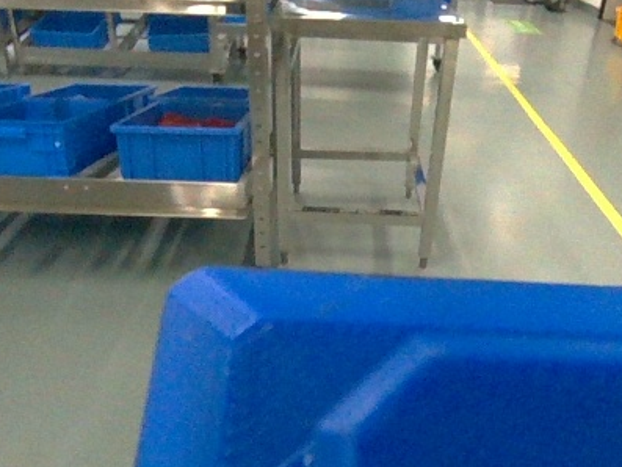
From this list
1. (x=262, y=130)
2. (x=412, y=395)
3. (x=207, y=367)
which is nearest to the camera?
(x=412, y=395)

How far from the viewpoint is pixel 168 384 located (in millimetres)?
78

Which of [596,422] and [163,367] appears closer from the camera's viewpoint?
[596,422]

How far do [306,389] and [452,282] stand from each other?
0.022m

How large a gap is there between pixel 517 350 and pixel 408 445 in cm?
1.4

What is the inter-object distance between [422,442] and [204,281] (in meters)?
0.039

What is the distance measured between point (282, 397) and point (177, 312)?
0.020 m

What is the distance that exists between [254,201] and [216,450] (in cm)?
190.7

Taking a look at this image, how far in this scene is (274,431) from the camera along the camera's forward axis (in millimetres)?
67

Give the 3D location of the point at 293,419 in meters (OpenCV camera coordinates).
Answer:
(-0.002, 0.020, 0.068)

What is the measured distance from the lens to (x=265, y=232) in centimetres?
201.6

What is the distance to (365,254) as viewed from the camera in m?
2.221

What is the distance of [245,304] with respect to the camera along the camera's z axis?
0.072m

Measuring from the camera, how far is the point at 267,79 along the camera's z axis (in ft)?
5.870

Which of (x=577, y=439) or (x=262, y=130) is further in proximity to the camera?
(x=262, y=130)

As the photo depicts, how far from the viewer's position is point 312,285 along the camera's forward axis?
0.076 m

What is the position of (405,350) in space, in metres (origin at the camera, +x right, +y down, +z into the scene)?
(0.008, 0.010, 0.056)

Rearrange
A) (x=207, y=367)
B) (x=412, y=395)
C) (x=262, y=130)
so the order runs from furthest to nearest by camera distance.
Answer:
(x=262, y=130) → (x=207, y=367) → (x=412, y=395)

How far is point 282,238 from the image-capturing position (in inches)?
83.67

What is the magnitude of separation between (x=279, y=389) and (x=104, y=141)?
2.144 m

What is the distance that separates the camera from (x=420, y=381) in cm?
5.2

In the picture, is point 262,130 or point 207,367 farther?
point 262,130

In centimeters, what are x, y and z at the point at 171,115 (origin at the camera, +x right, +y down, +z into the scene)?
(-47.1, -40.0, 220.4)
